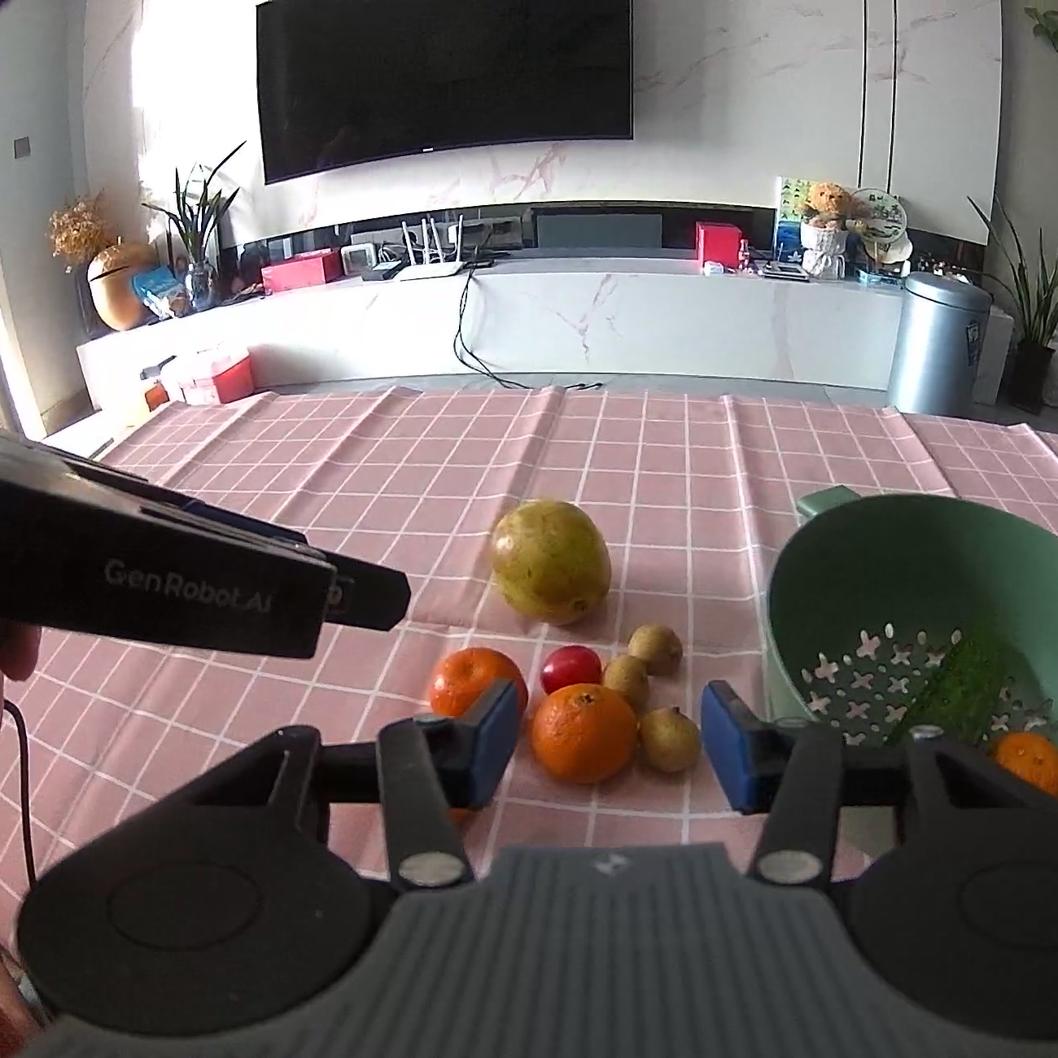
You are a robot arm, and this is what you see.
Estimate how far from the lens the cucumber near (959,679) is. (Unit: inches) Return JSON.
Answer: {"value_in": 9}
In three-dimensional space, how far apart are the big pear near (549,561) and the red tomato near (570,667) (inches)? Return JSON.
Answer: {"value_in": 2}
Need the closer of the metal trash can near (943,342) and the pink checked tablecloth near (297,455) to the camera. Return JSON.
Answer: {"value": "pink checked tablecloth"}
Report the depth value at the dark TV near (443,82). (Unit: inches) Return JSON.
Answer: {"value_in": 52}
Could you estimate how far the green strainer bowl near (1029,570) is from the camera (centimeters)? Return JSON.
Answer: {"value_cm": 26}
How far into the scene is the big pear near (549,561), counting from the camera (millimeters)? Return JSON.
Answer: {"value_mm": 291}
